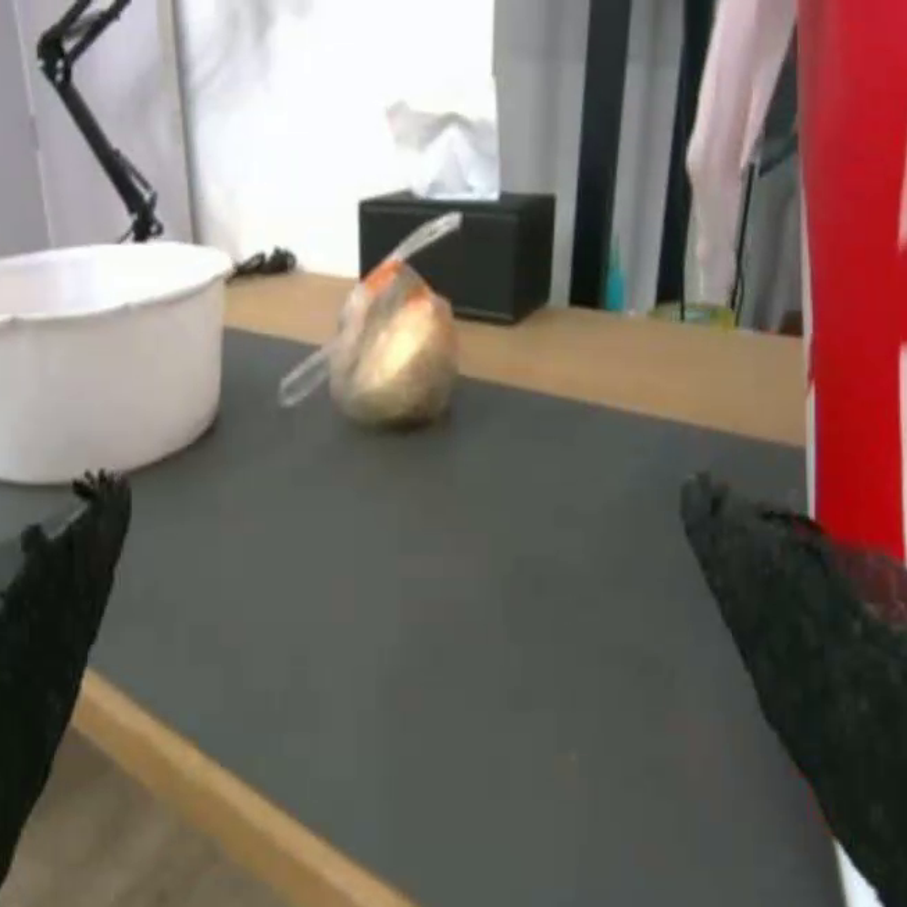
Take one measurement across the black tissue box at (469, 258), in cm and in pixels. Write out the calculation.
True size ≈ 22.8 cm
Edge pixels: (359, 258), (552, 258)
Apparent size = 552 - 359 = 193 px
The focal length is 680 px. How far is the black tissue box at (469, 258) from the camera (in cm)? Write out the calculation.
Distance = focal length × true size / apparent size = 680 × 22.8 / 193 = 80.3 cm
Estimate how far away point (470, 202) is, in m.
0.776
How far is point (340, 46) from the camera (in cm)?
91.7
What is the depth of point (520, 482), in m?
0.468
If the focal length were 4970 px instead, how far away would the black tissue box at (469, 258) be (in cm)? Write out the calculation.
Distance = focal length × true size / apparent size = 4970 × 22.8 / 193 = 587.1 cm
